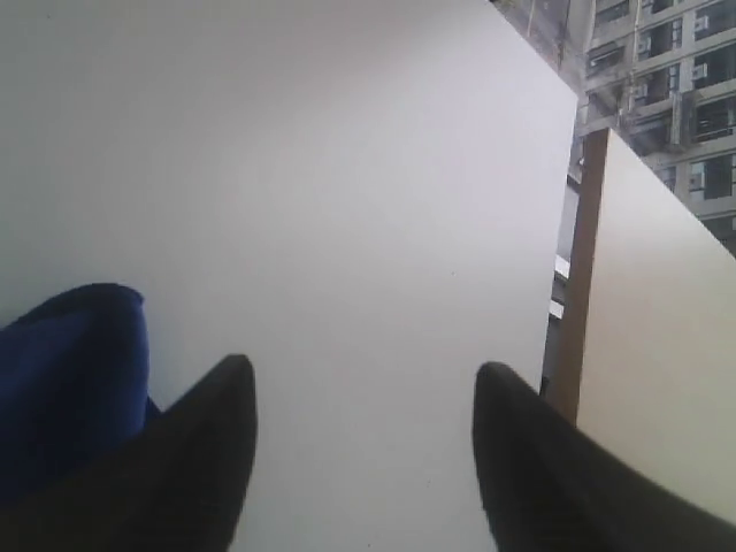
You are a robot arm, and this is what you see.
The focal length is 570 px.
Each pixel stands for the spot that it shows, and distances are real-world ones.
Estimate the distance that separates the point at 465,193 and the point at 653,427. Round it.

34 cm

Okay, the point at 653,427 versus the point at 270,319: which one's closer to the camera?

The point at 270,319

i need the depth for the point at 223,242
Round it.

28 cm

